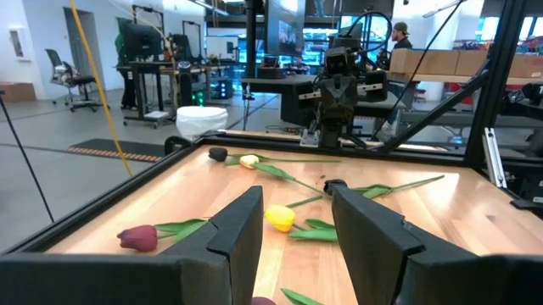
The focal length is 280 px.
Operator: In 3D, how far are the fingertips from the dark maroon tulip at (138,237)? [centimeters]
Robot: 31.3
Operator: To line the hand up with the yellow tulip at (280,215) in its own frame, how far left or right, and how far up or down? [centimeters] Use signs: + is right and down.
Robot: -0.1, 16.6
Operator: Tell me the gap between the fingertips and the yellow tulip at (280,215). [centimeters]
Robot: 30.3
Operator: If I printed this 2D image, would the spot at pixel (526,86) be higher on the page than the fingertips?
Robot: yes
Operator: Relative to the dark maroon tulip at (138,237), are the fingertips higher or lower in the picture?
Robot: higher
